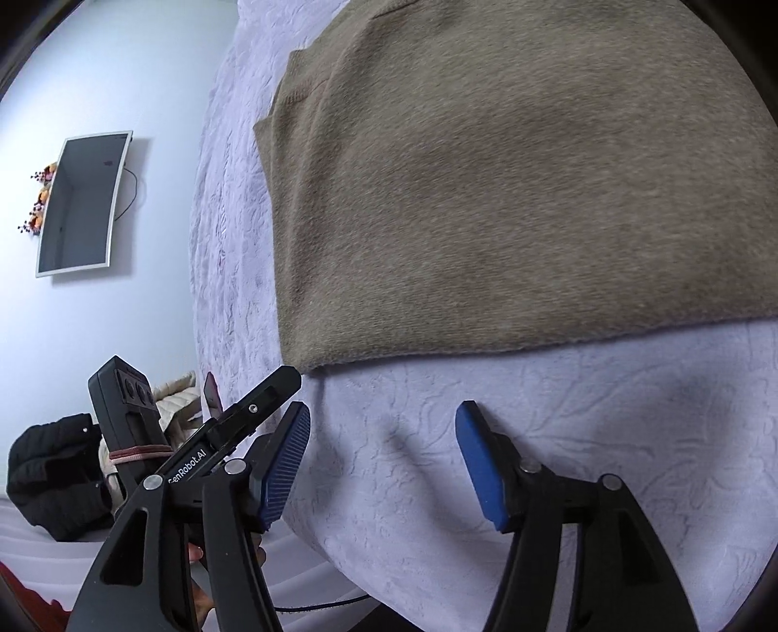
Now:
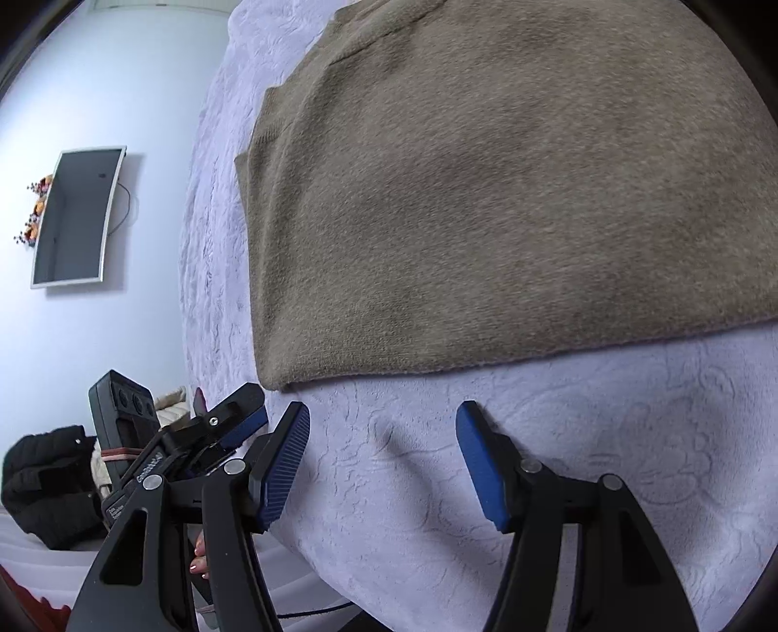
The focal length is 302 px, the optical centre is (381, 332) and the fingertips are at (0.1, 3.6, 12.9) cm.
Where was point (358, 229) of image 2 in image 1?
[416, 186]
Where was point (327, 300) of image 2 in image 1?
[377, 267]
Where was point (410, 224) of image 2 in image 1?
[484, 180]
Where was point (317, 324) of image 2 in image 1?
[364, 295]
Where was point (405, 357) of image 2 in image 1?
[481, 333]
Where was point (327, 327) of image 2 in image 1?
[377, 299]
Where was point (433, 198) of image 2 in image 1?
[514, 152]
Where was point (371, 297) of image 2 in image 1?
[437, 262]
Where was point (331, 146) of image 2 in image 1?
[379, 98]
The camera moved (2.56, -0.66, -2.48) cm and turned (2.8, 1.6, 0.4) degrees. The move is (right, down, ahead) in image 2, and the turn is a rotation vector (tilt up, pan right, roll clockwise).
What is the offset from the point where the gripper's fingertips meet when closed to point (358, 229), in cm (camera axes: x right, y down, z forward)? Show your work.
Same point in image 1: (416, 186)
Lens distortion: too large to triangulate
Depth by eye ~ 15.4 cm
Right of the camera ~ -1.3 cm
Down from the camera ~ -5.5 cm
Offset = (right, down, depth) - fingertips = (-1.3, -5.5, 15.4) - (0.1, 3.6, 12.9) = (-1.4, -9.1, 2.5) cm
Between the fingers? no
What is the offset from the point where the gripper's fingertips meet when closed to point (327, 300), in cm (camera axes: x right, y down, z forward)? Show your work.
Same point in image 1: (377, 267)
Lens distortion: small
With the camera's turn undone = (377, 267) rotated by (-2.8, -1.6, -0.4) degrees = (368, 282)
Shift in x = 368 - 327 = 41 px
Pixels from centre = 368 - 381 = -13 px
Depth = (focal length * move right - pixels from centre * move ahead) / shift = (302 * 2.56 - (-13) * (-2.48)) / 41 = (773.12 - 32.24) / 41 = 740.88 / 41 = 18.1 cm
Right of the camera = (x - centre x) * depth / focal length = (327 - 381) * 18.1 / 302 = -3.2 cm
Down from the camera = (y - centre y) * depth / focal length = (300 - 332) * 18.1 / 302 = -1.9 cm
Offset = (right, down, depth) - fingertips = (-3.2, -1.9, 18.1) - (0.1, 3.6, 12.9) = (-3.3, -5.5, 5.2) cm
Between the fingers? no
